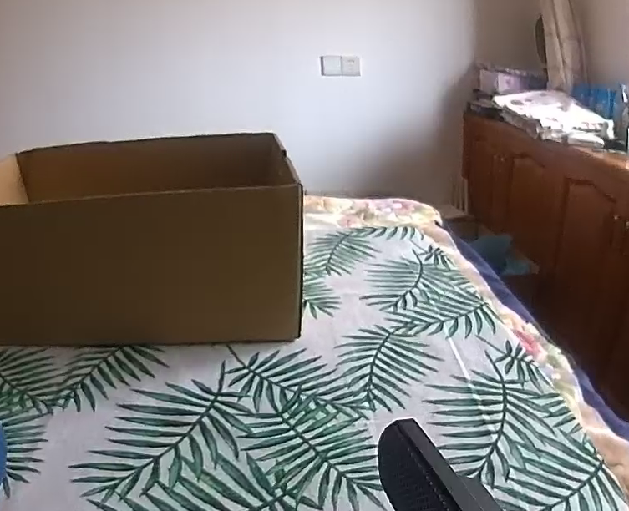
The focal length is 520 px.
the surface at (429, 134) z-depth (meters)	2.29
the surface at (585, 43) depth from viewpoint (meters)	1.78
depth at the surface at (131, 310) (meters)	0.36
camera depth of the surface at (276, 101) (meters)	2.14
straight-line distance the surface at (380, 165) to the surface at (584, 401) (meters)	1.70
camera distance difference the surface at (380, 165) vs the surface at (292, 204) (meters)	1.97
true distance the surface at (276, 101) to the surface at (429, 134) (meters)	0.71
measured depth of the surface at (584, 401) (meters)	0.74
